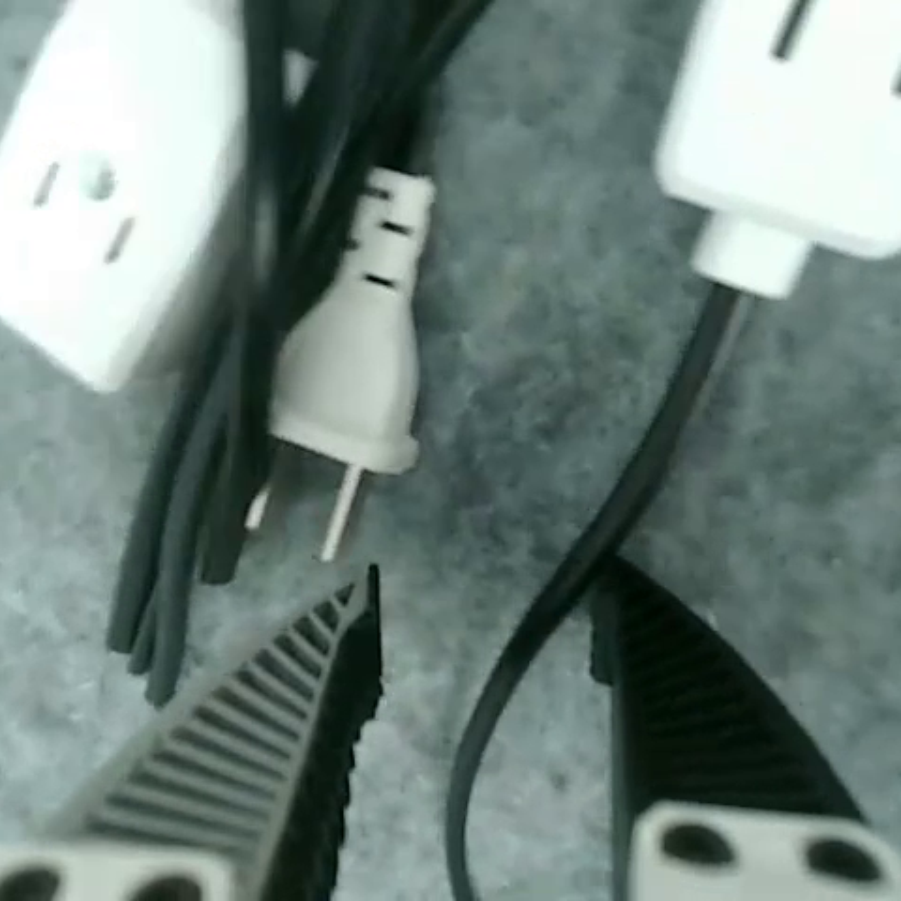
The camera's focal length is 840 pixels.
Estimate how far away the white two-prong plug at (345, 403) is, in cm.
12.4
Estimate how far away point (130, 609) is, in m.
0.14
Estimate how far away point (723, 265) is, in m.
0.10
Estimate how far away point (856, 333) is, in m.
0.11
